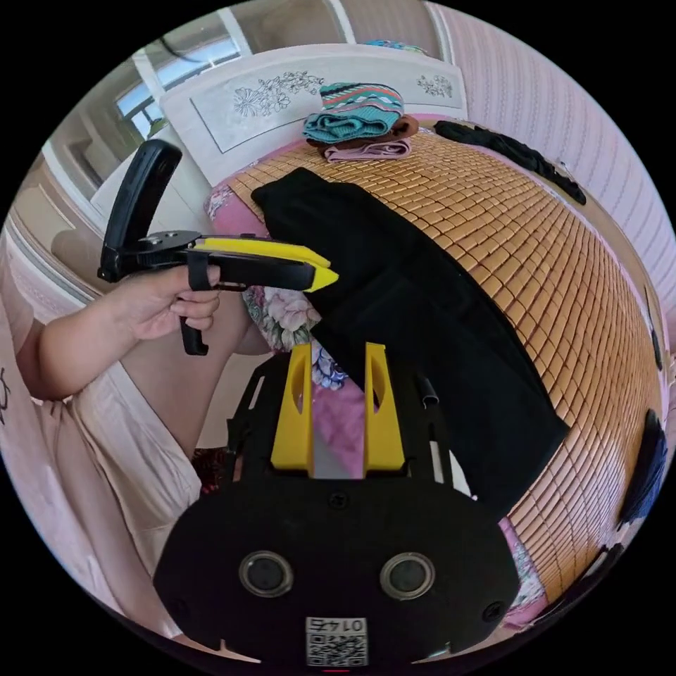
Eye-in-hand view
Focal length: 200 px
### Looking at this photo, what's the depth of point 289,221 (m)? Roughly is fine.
0.31 m.

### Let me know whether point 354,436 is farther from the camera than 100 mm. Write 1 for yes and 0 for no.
1

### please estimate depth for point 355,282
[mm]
248 mm.

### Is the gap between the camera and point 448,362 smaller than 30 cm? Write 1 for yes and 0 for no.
1

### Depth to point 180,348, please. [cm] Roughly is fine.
23 cm.

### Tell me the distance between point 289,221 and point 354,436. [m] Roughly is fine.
0.36 m.

